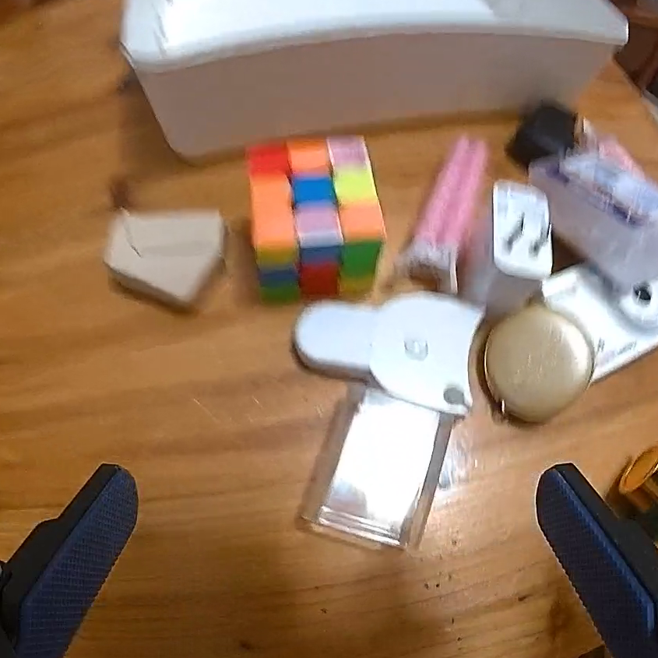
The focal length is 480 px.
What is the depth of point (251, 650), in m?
0.172
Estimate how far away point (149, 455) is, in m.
0.202
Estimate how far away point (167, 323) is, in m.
0.226
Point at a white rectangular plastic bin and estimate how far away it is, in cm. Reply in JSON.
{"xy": [320, 12], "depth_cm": 32.9}
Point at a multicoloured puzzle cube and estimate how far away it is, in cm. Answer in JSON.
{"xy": [320, 237], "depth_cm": 18.6}
